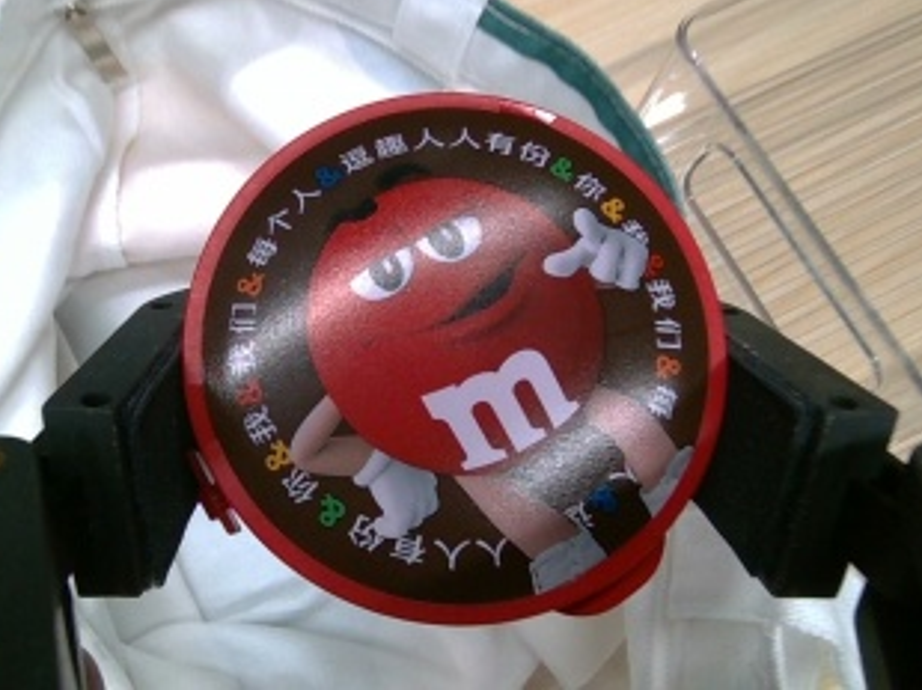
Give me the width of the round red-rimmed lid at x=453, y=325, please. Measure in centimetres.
It's about 7.0 centimetres across.
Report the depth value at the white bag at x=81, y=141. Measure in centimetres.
Its depth is about 21.4 centimetres.
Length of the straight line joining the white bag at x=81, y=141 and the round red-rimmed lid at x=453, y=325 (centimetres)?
It's about 18.3 centimetres.
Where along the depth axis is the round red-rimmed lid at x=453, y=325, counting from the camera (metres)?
Close to 0.084 metres.
